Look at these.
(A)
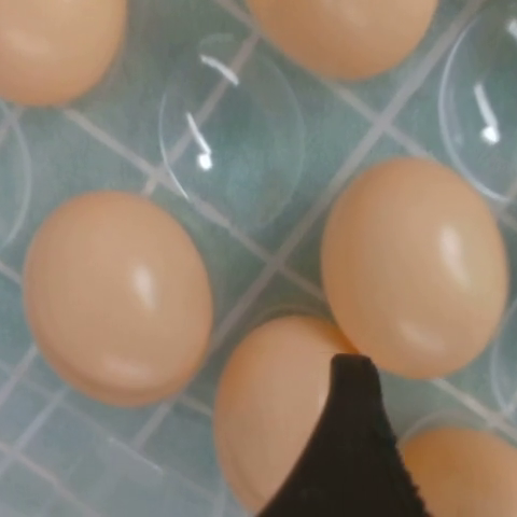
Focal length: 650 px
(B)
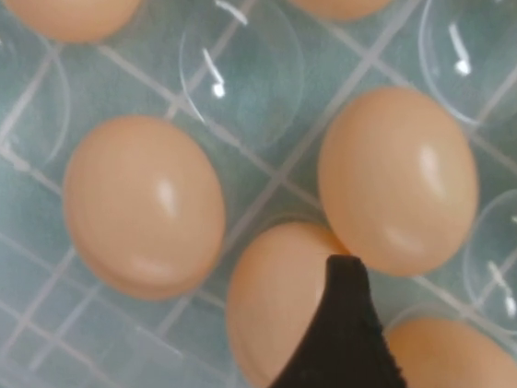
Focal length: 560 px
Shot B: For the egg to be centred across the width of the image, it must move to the right.
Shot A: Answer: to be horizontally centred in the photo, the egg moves right.
